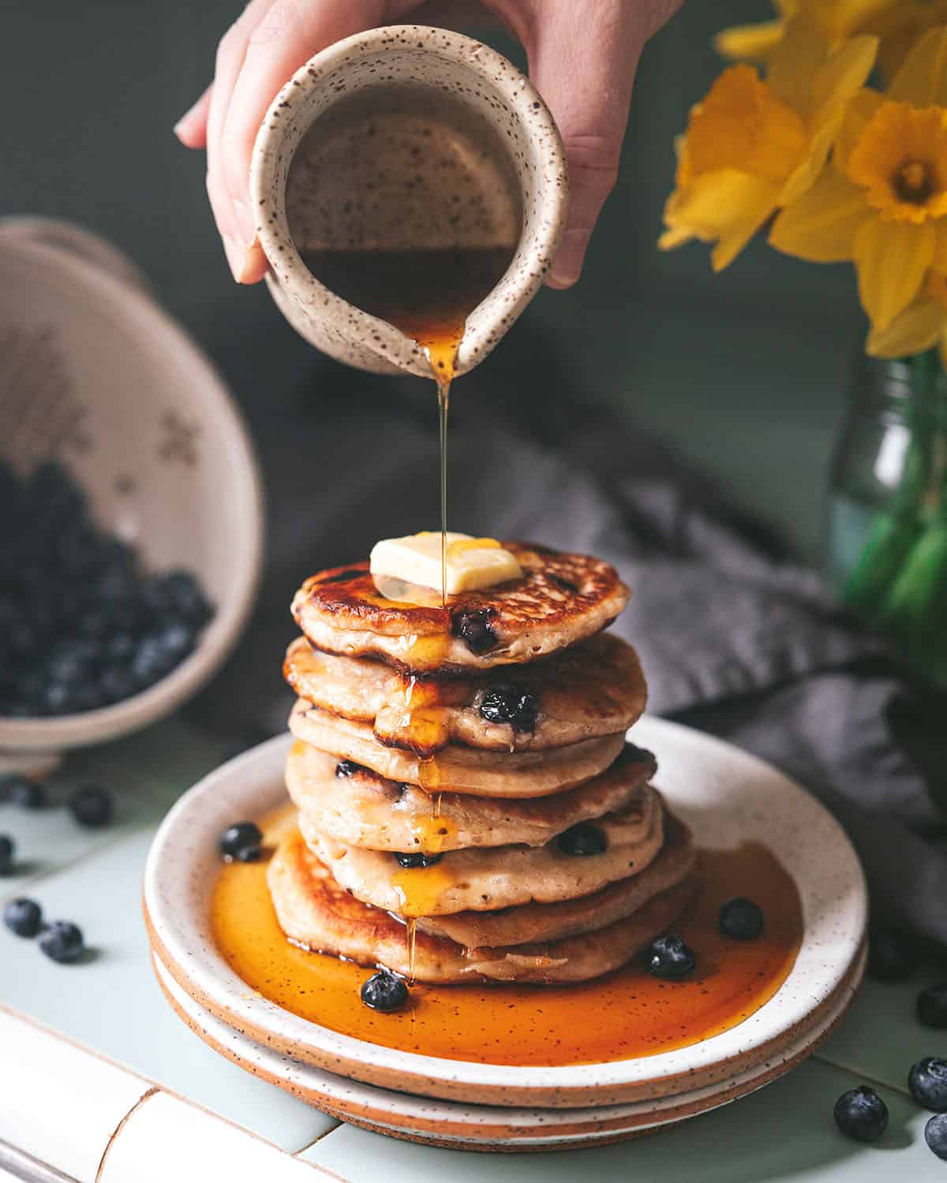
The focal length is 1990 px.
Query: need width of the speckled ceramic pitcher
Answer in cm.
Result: Approx. 9.4 cm
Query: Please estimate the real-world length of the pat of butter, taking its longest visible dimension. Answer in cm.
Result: Approx. 4.5 cm
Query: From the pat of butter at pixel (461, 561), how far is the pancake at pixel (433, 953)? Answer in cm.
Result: Approx. 11.5 cm
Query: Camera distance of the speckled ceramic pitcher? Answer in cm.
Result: Approx. 61.3 cm
